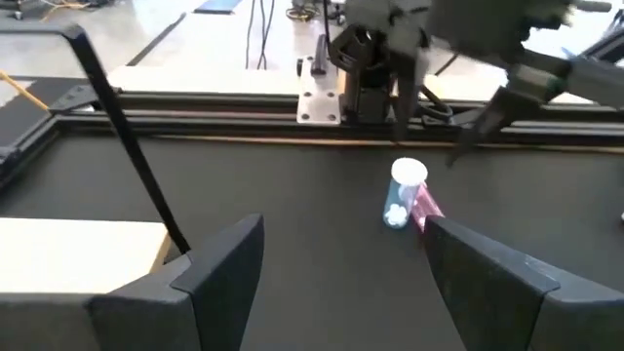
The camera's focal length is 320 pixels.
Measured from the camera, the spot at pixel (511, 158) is 36 centimetres away.
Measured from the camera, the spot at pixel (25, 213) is 28 centimetres away.
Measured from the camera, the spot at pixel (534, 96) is 20 centimetres away.
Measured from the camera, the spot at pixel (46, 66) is 237 centimetres away.
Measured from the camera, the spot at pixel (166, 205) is 21 centimetres away.
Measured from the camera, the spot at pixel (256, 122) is 37 centimetres away.
